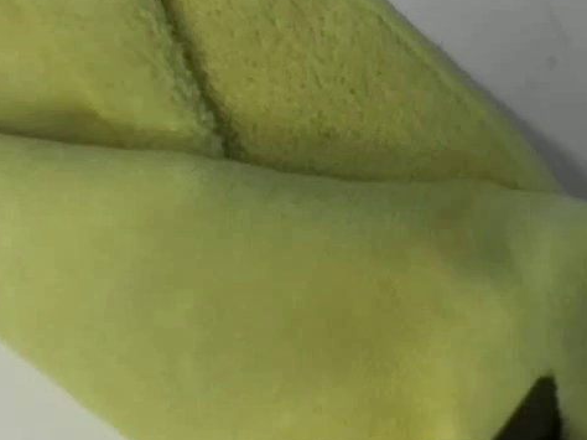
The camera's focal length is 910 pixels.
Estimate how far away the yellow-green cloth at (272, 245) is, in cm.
23.8
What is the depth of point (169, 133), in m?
0.23
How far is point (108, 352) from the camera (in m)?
0.24
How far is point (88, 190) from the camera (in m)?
0.23
